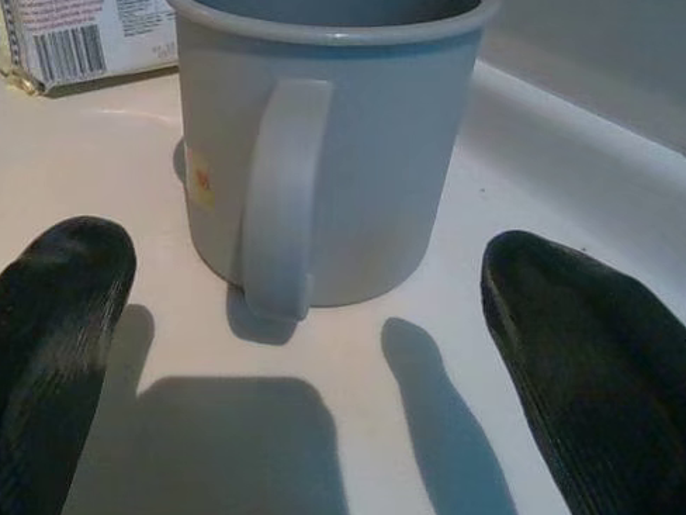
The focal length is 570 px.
What is the maximum extent of the thick pale handle at <277, 227>? [cm] A rough figure will do. Just the number.

5

